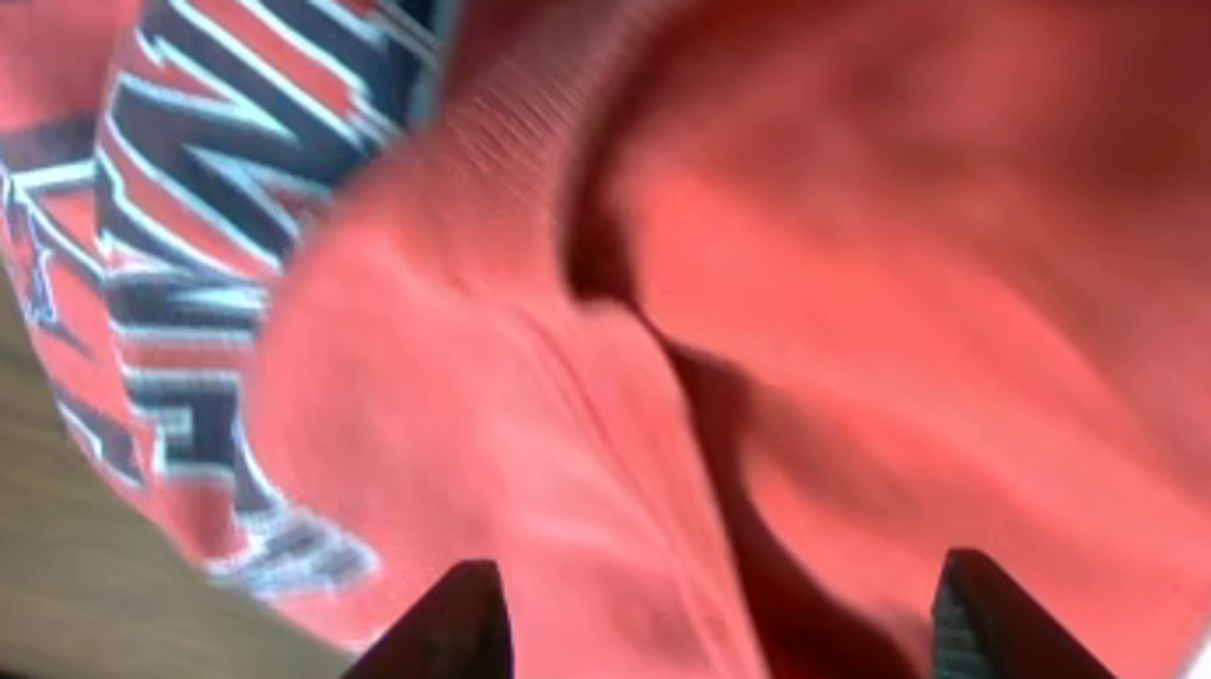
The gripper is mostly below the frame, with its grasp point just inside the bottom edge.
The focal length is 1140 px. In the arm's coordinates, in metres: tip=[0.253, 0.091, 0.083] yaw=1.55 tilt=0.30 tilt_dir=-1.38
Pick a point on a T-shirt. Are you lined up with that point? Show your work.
T-shirt: at (705, 197)
Spot straight below the gripper: (816, 383)
Offset right in the picture ≈ -0.013 m
Offset up in the picture ≈ 0.022 m
Picture right, in the arm's axes = (cos(yaw), sin(yaw)) = (cos(1.55), sin(1.55)) = (0.021, 1.000)
Picture up, in the arm's axes = (-sin(yaw), cos(yaw)) = (-1.000, 0.021)
Move = offset right · picture right + offset up · picture up = -0.013 · (0.021, 1.000) + 0.022 · (-1.000, 0.021) = (-0.022, -0.013) m
New position = tip + move = (0.253, 0.091) + (-0.022, -0.013) = (0.231, 0.078) m
Distance to move = √((-0.022)² + (-0.013)²) = 0.026 m
Lined up (within 0.02 m)? 0.026 ≥ 0.02, so no
